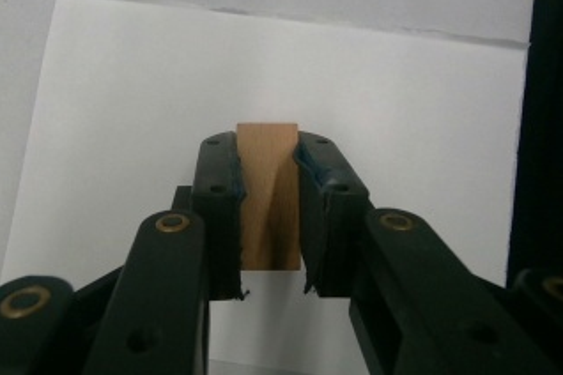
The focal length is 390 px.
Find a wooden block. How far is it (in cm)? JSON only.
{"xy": [266, 140], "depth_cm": 10.1}
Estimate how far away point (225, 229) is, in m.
0.083
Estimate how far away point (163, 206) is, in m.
0.115
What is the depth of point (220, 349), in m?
0.111
